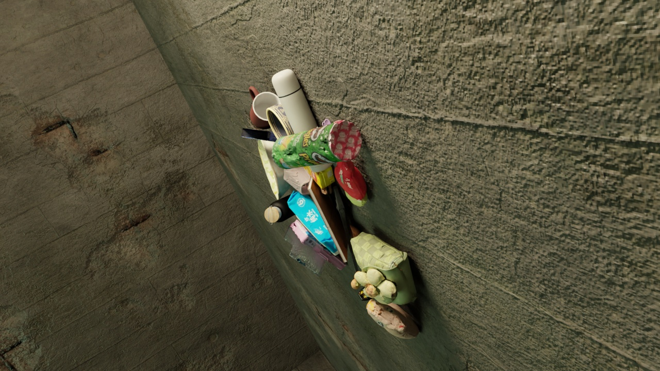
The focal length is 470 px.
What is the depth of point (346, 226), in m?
1.15
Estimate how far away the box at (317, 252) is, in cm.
138.9
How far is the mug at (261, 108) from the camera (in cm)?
118.2
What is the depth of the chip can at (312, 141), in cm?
90.9
